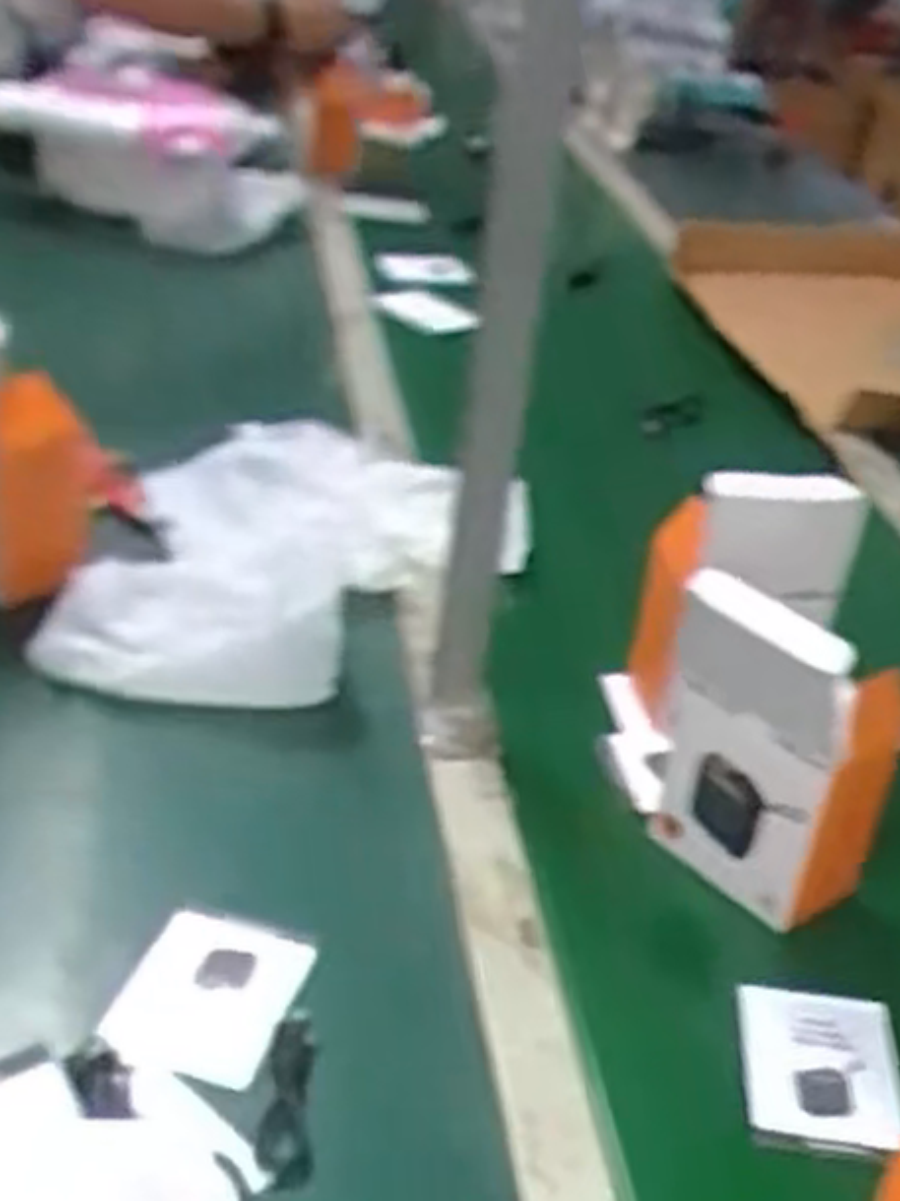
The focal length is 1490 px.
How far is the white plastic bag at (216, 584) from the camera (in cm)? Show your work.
Opposite edges: (27, 658), (453, 473)
Physical size ≈ 31.0 cm
Size in pixels = √((453 − 27)² + (658 − 473)²) = 464 px
Depth = focal length × physical size ÷ size in pixels = 1490 × 31.0 ÷ 464 = 99.5 cm
